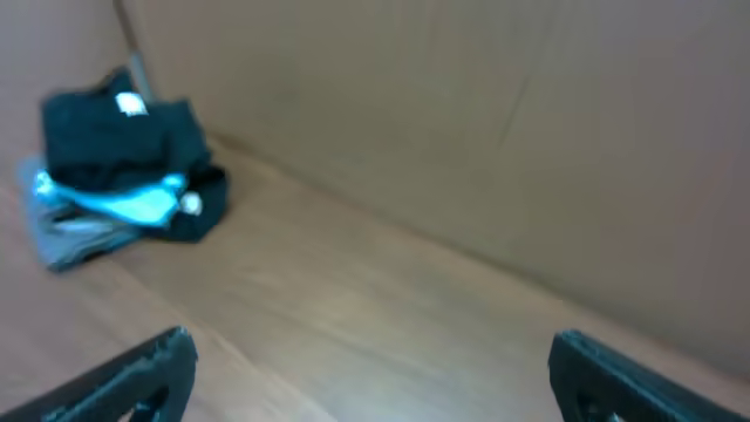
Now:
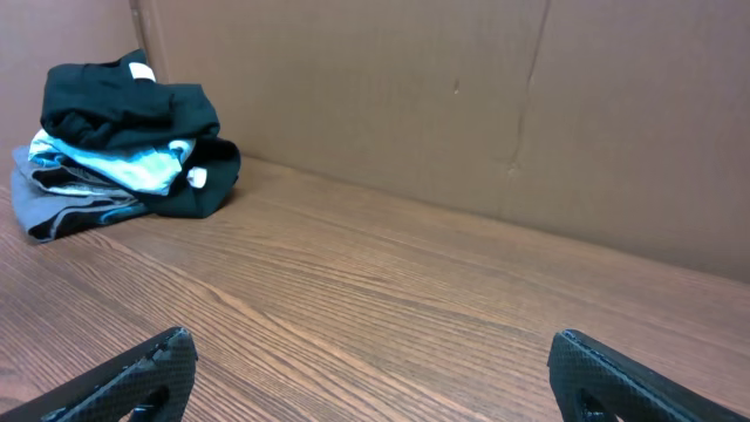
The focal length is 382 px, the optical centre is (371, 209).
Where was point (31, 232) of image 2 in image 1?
[50, 267]
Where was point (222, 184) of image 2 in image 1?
[213, 206]
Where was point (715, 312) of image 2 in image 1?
hidden
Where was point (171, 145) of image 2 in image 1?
[166, 181]
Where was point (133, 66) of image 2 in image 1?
[121, 98]
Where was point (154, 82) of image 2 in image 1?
[143, 115]
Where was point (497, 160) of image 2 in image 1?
[460, 206]
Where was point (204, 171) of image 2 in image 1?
[197, 197]
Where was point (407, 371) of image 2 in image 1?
[356, 421]
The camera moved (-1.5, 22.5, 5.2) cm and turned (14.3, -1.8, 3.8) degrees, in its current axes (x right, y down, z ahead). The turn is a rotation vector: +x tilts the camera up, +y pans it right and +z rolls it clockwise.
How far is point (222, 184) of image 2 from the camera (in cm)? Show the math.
In image 1: (213, 206)
Lens distortion: small
With the camera's turn undone = (213, 206) rotated by (-14.3, 1.8, -3.8) degrees = (225, 313)
Shift in y = 313 − 184 = 129 px
Pixels from centre = 313 − 209 = 104 px
Depth = (focal length × move down − pixels from centre × move ahead) ÷ shift = (382 × 22.5 − 104 × 5.2) ÷ 129 = (8595 − 540.8) ÷ 129 = 8054.2 ÷ 129 = 62.4 cm
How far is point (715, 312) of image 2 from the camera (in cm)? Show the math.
In image 1: hidden, so can't triangulate
Depth by eye ≈ 43.2 cm
